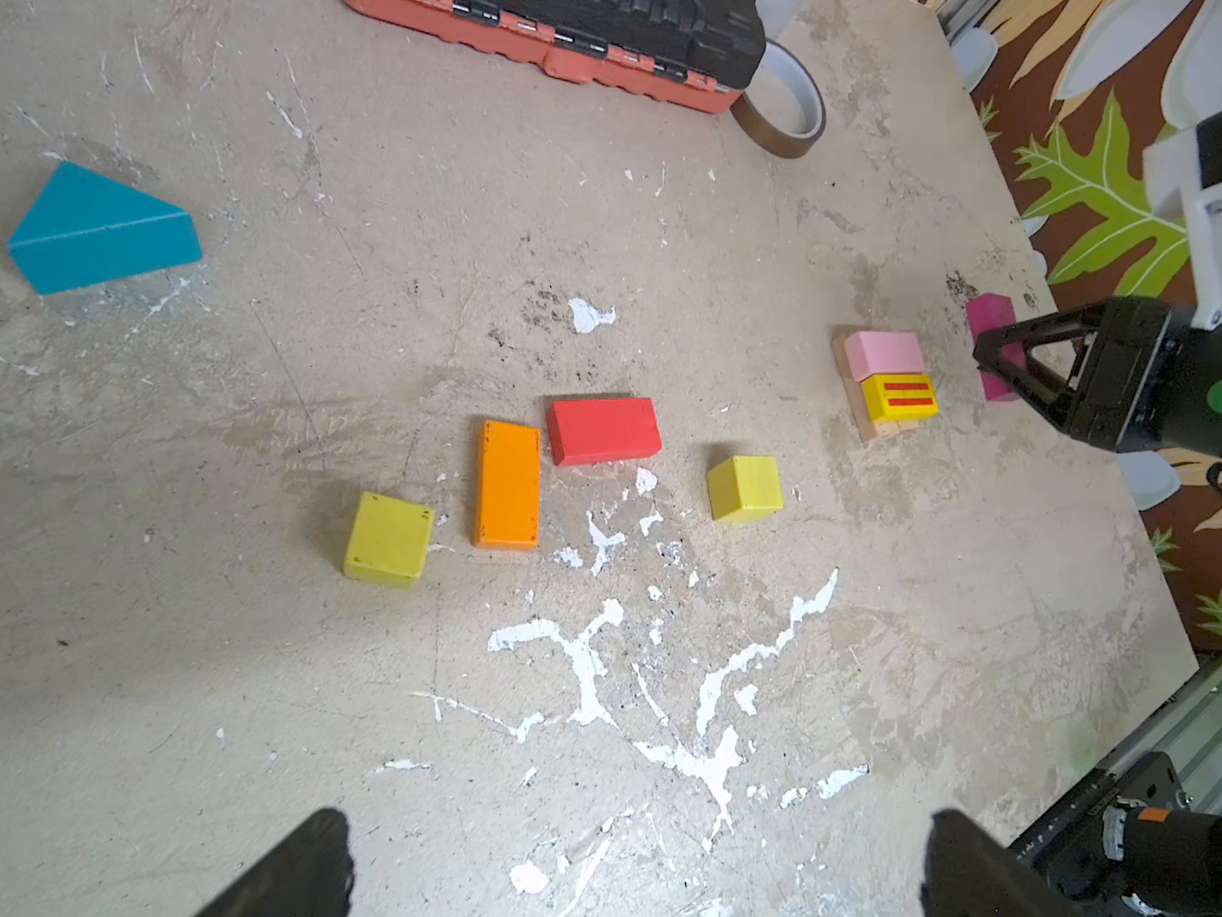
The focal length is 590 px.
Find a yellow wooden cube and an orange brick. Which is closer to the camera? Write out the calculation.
Yellow wooden cube: at (747, 497), depth ≈ 32.5 cm
Orange brick: at (510, 461), depth ≈ 28.7 cm
Depths: 28.7 < 32.5
Answer: orange brick
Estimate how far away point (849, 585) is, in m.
0.385
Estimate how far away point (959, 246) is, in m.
0.550
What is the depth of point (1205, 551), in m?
0.596
